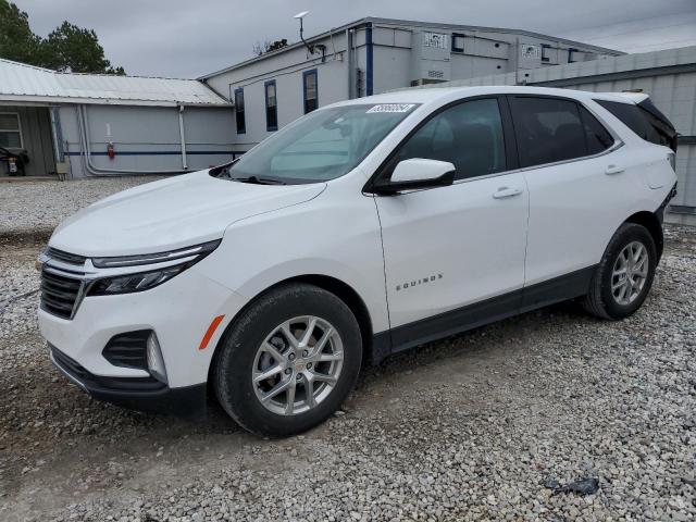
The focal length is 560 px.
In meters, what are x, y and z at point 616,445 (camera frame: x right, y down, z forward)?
(1.35, 0.93, 2.83)

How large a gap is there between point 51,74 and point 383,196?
75.2 ft

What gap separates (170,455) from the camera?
285 centimetres

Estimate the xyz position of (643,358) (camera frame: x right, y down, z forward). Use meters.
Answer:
(2.03, 0.67, 3.87)

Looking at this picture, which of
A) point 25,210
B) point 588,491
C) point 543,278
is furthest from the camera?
point 25,210

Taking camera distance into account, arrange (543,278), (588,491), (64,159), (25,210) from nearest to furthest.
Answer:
(588,491), (543,278), (25,210), (64,159)

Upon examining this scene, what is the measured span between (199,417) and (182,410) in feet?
0.32

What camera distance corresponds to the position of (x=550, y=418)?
3.11 metres

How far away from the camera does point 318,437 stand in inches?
117

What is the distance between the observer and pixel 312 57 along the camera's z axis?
16.7 m

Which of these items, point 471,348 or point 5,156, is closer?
point 471,348

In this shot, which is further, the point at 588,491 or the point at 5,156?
the point at 5,156

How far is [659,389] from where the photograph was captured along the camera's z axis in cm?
342

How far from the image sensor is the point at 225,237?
2.59 m

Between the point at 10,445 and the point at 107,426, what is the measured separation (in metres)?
0.47

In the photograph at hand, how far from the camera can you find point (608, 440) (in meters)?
2.87

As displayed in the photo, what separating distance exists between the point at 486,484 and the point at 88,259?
6.86 ft

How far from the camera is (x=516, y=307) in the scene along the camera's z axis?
378cm

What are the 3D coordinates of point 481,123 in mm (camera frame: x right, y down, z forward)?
(866, -894, 3652)

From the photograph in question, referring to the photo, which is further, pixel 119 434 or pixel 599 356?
pixel 599 356

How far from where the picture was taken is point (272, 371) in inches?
109

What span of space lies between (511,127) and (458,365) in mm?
1639

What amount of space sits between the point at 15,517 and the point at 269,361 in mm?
1251
